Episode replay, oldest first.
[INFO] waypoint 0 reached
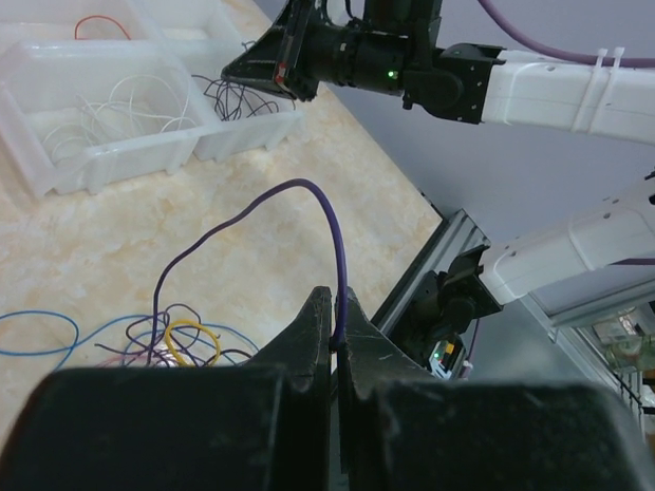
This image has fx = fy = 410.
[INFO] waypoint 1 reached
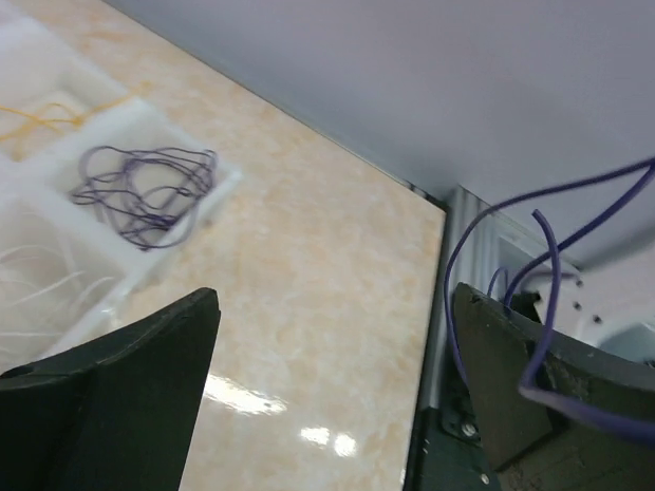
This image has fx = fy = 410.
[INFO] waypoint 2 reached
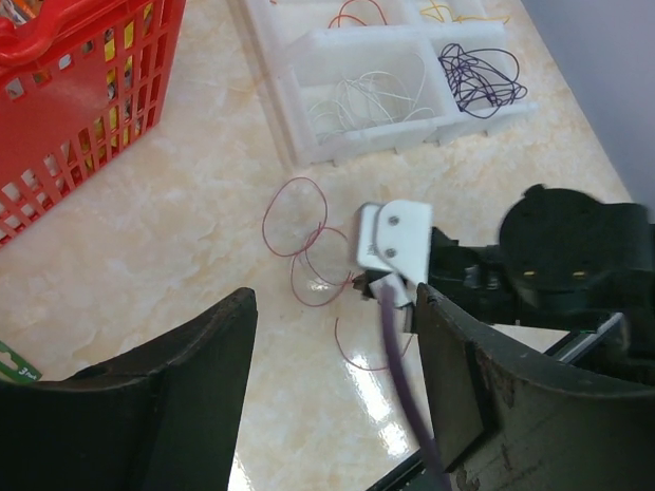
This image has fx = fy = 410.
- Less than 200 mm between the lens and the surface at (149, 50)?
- no
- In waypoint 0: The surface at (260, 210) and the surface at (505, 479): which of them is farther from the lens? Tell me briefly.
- That's the surface at (260, 210).
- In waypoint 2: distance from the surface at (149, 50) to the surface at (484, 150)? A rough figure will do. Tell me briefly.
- Estimated: 457 mm.
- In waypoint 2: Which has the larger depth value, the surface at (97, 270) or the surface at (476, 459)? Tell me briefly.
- That would be the surface at (97, 270).
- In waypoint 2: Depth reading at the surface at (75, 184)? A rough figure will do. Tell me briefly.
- That's 381 mm.
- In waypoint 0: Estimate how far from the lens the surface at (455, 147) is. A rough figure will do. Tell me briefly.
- Looks like 775 mm.
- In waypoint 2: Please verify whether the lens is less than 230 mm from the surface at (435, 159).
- no
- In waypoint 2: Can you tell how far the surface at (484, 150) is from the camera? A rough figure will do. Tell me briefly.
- About 586 mm.
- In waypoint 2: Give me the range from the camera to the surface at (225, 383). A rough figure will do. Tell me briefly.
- Roughly 108 mm.
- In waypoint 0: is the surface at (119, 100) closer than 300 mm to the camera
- no
